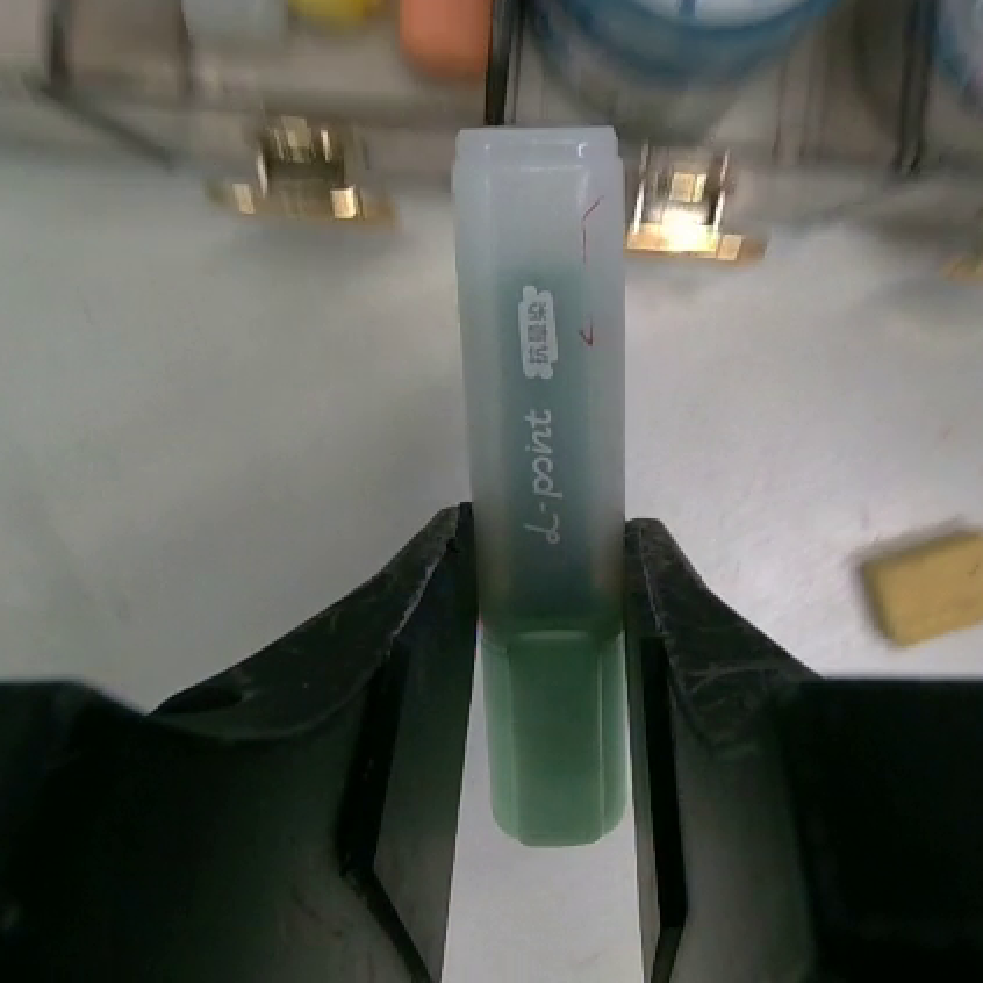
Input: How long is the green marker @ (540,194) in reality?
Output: Maybe 0.116 m.
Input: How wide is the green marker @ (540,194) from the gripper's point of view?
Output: Around 0.022 m, I'd say.
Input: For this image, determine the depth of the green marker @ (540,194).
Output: I'd estimate 0.124 m.
